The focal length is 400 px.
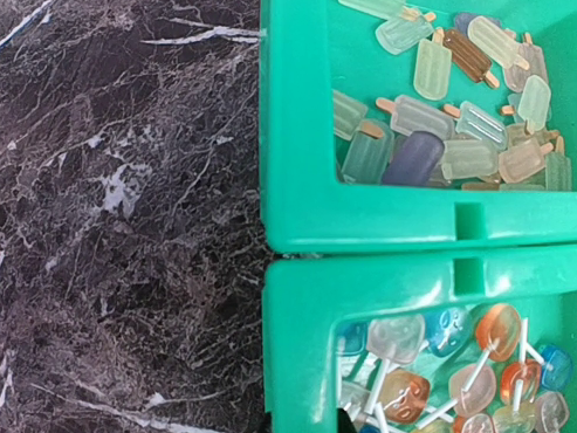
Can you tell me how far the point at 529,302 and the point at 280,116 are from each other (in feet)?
0.494

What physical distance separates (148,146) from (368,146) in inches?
4.99

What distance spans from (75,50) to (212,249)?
158 mm

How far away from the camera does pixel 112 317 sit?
19.3 centimetres

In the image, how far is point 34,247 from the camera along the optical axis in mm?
197

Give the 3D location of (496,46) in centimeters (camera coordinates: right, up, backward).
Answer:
(9.7, 7.9, -15.8)

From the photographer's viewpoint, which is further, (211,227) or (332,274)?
(211,227)

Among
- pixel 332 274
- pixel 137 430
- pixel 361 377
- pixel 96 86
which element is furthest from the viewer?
pixel 96 86

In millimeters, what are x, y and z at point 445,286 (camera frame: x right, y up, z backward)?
(27, -12, -65)

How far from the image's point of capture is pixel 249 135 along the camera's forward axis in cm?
21.3

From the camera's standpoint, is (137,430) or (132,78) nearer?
(137,430)

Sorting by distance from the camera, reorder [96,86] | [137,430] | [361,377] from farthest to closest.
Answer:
1. [96,86]
2. [137,430]
3. [361,377]

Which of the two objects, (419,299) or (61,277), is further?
(61,277)

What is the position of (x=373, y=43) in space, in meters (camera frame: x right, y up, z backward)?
(0.034, 0.070, -0.150)

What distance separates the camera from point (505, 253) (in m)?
0.068

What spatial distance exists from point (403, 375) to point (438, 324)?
0.90 inches

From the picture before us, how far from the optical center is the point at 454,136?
0.150 m

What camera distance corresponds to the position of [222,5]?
226mm

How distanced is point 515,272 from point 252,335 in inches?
5.88

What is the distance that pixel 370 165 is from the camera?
0.140 meters

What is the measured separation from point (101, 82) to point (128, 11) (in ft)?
0.178

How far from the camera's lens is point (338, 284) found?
6.1 cm

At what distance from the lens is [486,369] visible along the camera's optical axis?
14.2cm
